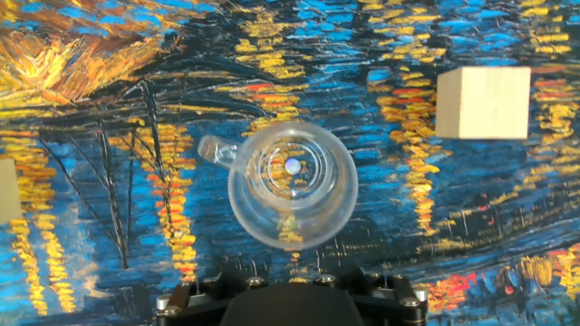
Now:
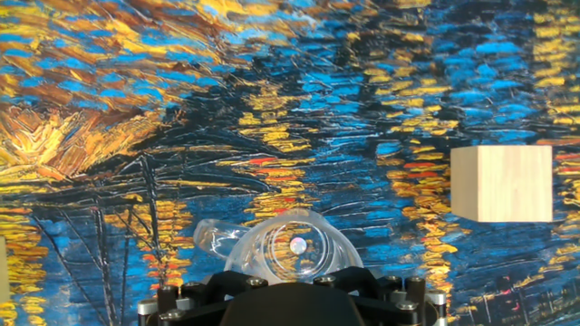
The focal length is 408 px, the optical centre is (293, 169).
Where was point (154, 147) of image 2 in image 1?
[154, 72]
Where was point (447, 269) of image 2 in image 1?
[429, 187]
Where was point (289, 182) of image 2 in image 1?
[284, 107]
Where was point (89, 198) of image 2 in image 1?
[93, 122]
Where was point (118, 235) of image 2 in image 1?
[122, 157]
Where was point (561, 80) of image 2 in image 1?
[545, 10]
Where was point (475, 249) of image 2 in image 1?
[456, 169]
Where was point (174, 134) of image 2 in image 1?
[173, 60]
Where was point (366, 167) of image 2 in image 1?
[357, 94]
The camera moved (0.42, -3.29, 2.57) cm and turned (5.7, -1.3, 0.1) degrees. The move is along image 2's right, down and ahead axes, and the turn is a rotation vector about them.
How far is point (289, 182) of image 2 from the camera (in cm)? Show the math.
In image 1: (284, 107)
Lens distortion: small
Without the rotation = (284, 107) rotated by (-5.7, 1.3, -0.1) degrees = (293, 148)
Parallax in y = 148 - 182 = -34 px
Pixels from centre = 148 - 169 = -21 px
Depth = (focal length * move down - pixels from centre * move ahead) / parallax = (408 * (-3.29) - (-21) * 2.57) / (-34) = (-1342.32 - (-53.97)) / (-34) = -1288.35 / (-34) = 37.9 cm
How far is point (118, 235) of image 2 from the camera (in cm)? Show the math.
In image 1: (122, 157)
Lens distortion: small
Without the rotation = (122, 157) rotated by (-5.7, 1.3, -0.1) degrees = (132, 198)
Parallax in y = 198 - 235 = -37 px
Pixels from centre = 198 - 169 = 29 px
Depth = (focal length * move down - pixels from centre * move ahead) / parallax = (408 * (-3.29) - 29 * 2.57) / (-37) = (-1342.32 - 74.53) / (-37) = -1416.85 / (-37) = 38.3 cm
